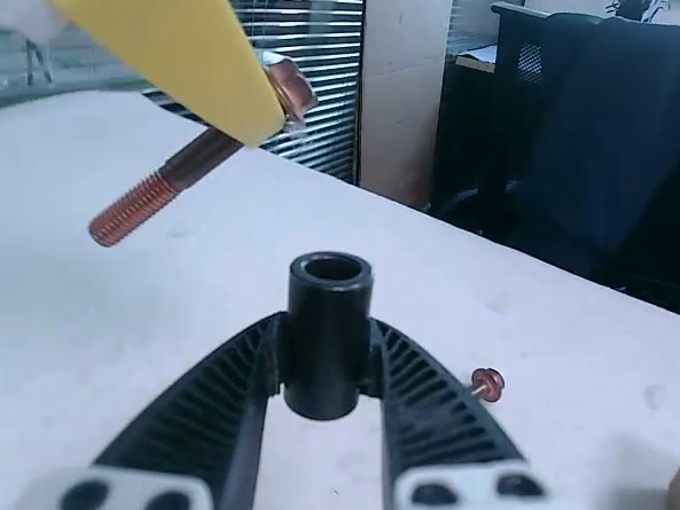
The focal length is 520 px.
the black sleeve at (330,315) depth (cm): 12
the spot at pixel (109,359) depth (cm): 29
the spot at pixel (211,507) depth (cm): 8
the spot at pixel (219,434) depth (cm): 9
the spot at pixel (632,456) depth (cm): 29
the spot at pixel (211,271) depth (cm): 38
